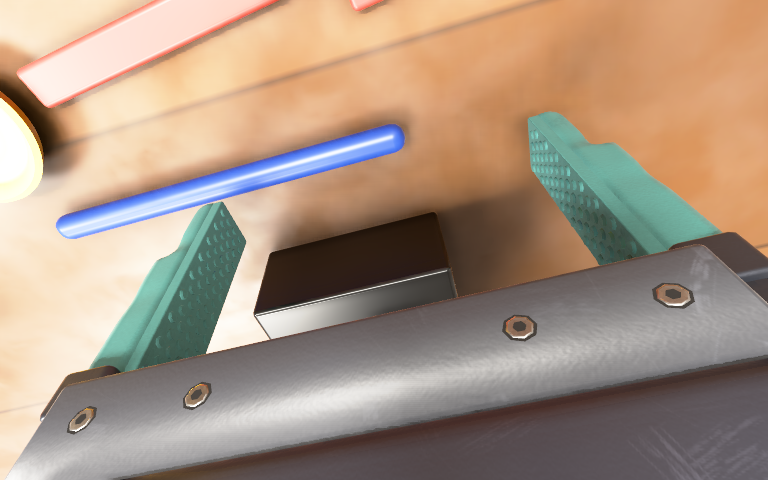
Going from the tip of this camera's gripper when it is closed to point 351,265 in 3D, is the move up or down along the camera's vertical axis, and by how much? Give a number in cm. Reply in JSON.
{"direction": "down", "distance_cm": 3.1}

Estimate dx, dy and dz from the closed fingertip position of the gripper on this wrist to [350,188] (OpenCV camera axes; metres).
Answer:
(-0.011, -0.002, 0.025)

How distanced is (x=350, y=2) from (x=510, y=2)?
0.053 meters

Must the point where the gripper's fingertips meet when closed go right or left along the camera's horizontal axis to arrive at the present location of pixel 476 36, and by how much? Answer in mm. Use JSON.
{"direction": "right", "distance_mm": 35}

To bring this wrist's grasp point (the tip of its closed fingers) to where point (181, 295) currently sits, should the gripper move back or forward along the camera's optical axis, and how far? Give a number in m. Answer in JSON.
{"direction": "back", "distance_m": 0.036}

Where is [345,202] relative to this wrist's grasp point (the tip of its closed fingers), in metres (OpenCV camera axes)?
(-0.014, 0.004, 0.029)

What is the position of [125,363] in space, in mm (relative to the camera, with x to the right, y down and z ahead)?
(-59, 28, 95)

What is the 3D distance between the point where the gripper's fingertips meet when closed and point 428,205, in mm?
39

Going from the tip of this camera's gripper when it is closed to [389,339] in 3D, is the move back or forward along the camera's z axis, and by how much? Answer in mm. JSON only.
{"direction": "back", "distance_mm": 88}

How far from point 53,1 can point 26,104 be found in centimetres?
4.0

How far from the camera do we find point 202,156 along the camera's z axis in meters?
0.164

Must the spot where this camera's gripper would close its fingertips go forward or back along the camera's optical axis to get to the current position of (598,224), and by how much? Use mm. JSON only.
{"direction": "back", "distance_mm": 50}

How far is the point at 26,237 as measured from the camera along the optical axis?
0.183m

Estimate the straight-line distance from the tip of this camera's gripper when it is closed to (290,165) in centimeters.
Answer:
3.4

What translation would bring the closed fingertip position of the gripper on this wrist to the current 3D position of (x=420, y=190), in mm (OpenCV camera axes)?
(19, -1, 27)

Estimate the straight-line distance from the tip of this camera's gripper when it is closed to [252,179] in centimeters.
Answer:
4.9

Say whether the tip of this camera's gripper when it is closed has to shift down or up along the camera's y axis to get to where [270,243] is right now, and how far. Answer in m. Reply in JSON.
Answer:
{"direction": "down", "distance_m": 0.022}

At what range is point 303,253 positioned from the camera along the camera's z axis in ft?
0.608

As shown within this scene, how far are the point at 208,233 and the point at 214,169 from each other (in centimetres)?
4.2

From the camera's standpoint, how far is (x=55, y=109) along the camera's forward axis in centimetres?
15.1
